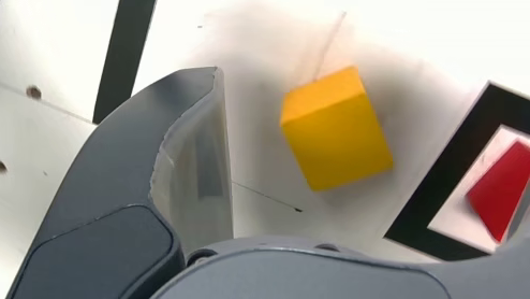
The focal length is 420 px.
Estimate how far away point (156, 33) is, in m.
0.23
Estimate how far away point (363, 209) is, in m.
0.24
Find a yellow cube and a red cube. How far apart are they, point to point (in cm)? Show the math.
Yellow cube: at (336, 127), depth ~ 18.5 cm
Red cube: at (502, 188), depth ~ 22.0 cm
Difference in the image plane ~ 10.5 cm
Depth difference = 22.0 - 18.5 = 3.5 cm
Straight-line distance = sqrt(difference in the image plane**2 + depth difference**2) = sqrt(10.5**2 + 3.5**2) = 11.1 cm
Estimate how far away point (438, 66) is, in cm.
20.6
